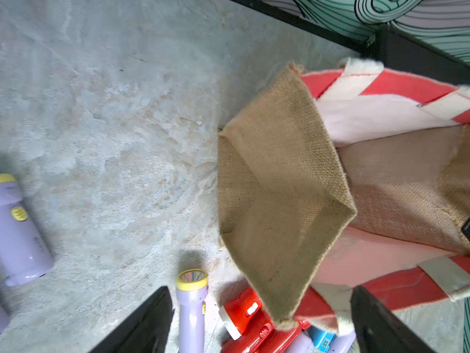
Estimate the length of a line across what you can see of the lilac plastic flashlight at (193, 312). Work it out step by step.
Physical span: about 3.5 cm
Opposite edges: (179, 312), (204, 313)
Span in pixels = sqrt((204 - 179)^2 + (313 - 312)^2) = 25 px
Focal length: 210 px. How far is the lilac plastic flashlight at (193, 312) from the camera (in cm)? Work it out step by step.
Depth = focal length * physical span / span in pixels = 210 * 3.5 / 25 = 29.4 cm
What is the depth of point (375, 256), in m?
0.24
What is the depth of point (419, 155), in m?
0.26
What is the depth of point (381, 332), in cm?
7.1
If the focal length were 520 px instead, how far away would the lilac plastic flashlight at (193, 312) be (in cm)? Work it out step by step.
Depth = focal length * physical span / span in pixels = 520 * 3.5 / 25 = 72.8 cm
